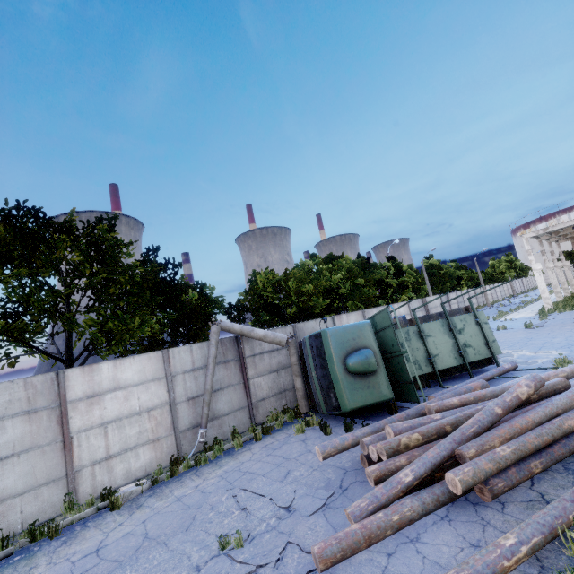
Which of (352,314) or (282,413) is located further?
(352,314)

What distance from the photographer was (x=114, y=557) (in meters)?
5.57

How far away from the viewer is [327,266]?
20.0 meters

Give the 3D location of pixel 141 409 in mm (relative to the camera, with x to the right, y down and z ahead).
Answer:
(-4737, 3979, 9328)

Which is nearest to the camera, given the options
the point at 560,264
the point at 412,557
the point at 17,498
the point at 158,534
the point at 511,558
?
the point at 511,558

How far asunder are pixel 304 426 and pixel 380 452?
431cm

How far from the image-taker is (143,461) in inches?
355

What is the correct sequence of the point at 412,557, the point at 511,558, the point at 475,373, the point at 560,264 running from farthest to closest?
1. the point at 560,264
2. the point at 475,373
3. the point at 412,557
4. the point at 511,558

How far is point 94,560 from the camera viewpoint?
18.3 ft

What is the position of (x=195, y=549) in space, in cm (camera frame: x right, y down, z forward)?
(-169, 486, 532)

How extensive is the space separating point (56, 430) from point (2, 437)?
1086mm

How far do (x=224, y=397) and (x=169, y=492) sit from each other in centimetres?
368

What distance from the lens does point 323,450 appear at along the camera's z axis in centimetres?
650

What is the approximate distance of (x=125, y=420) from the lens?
8992 millimetres

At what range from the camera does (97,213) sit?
253 ft

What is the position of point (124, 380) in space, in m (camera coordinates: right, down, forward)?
(-5.25, 3.02, 9.25)

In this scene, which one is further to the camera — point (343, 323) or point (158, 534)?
point (343, 323)

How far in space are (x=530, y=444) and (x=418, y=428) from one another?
1.95 metres

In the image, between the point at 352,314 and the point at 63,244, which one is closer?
the point at 63,244

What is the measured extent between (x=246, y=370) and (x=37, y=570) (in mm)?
7257

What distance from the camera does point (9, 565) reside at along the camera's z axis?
598cm

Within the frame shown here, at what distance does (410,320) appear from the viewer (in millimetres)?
13336

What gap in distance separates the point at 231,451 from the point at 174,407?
2.45m
